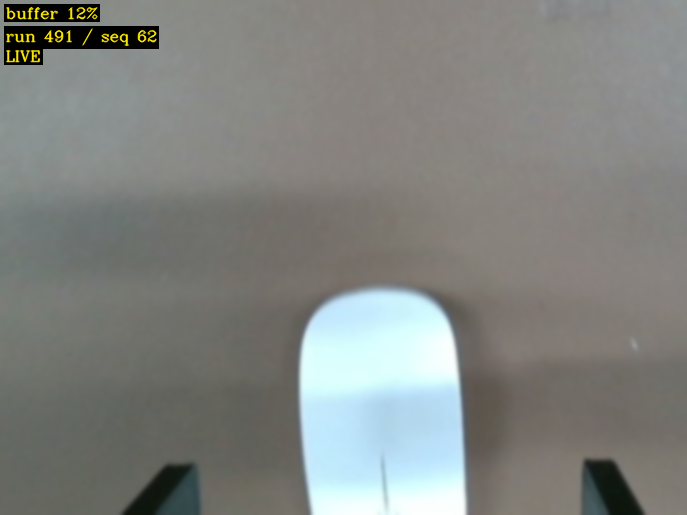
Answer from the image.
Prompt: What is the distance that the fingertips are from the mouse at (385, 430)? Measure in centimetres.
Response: 7.2 centimetres from the fingertips.

